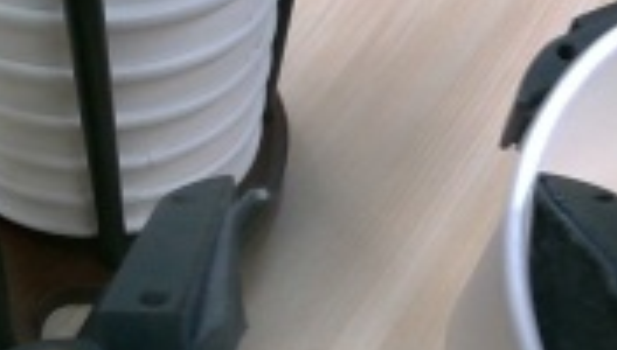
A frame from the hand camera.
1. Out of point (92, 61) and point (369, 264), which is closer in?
point (92, 61)
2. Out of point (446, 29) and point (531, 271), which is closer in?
point (531, 271)
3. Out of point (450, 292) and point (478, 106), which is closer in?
point (450, 292)
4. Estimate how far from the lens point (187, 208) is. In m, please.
0.099 m
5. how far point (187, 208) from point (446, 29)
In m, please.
0.210 m
